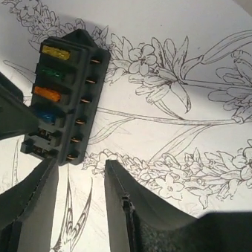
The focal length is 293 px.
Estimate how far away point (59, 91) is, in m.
0.211
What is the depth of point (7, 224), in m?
0.067
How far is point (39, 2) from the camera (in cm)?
23.7
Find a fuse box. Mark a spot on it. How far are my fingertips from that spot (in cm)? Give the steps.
Where the fingertips would meet: at (73, 165), depth ≈ 14.9 cm
Fuse box: at (64, 102), depth ≈ 21.0 cm
Forward = object depth − fingertip depth = 21.0 − 14.9 = 6.1 cm
Right of the fingertips ≈ -0.9 cm
Down from the fingertips ≈ -3.8 cm
Total distance = √(forward² + right² + down²) = √(6.1² + (-0.9)² + (-3.8)²) = 7.2 cm
